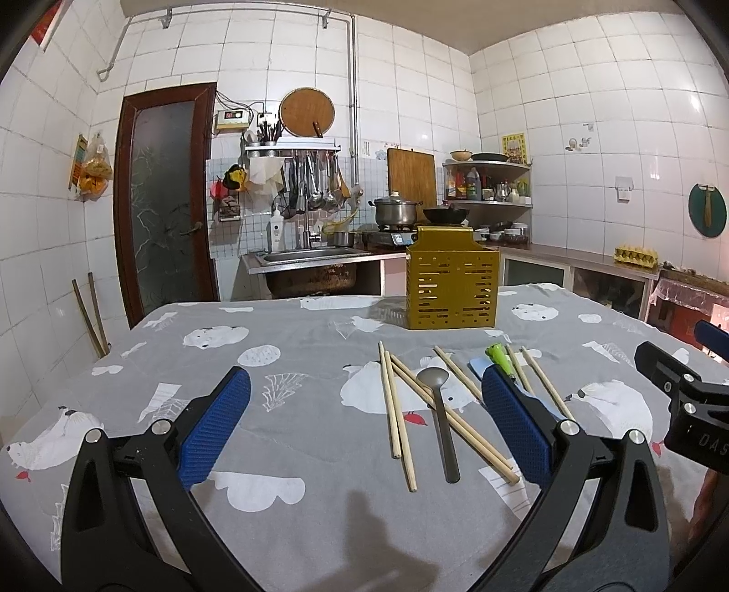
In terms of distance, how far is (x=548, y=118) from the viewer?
1560 millimetres

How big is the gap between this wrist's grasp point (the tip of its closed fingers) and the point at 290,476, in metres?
0.127

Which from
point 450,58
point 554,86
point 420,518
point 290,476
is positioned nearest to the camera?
point 420,518

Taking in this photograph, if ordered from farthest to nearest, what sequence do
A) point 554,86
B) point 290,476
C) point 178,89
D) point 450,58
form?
point 450,58 → point 554,86 → point 178,89 → point 290,476

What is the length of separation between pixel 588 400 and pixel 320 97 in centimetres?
196.7

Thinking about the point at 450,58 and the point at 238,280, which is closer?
the point at 238,280

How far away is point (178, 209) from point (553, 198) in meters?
2.588

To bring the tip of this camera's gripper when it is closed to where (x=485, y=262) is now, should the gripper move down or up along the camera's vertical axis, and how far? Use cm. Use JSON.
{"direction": "up", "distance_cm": 7.9}

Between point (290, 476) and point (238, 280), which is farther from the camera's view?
point (238, 280)

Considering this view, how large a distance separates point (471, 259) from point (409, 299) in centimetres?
11.9

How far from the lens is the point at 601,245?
1.450m

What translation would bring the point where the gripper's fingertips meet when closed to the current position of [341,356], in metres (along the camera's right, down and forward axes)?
(-0.030, 0.054, 0.239)

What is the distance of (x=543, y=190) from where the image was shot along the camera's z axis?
180.5cm

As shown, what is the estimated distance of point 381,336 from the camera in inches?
16.71

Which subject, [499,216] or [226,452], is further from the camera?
[499,216]

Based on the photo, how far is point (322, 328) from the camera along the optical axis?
459 mm

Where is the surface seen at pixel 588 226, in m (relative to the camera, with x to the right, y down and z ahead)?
(1.620, -0.462, 1.517)

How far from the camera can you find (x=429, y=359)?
0.350 m

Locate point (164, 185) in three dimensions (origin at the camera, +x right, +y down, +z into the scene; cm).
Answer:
(-117.0, -61.4, 125.8)

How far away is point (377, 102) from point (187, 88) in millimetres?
1334

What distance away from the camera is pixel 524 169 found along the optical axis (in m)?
1.871

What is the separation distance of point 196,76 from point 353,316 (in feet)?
5.997

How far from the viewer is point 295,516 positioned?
0.453ft

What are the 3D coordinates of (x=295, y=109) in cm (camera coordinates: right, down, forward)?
(-42.9, -113.3, 147.0)

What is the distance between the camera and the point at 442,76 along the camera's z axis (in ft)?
6.290

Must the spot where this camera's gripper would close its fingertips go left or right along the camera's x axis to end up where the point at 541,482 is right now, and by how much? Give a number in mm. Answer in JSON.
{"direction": "right", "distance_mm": 49}

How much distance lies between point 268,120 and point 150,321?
143.8 cm
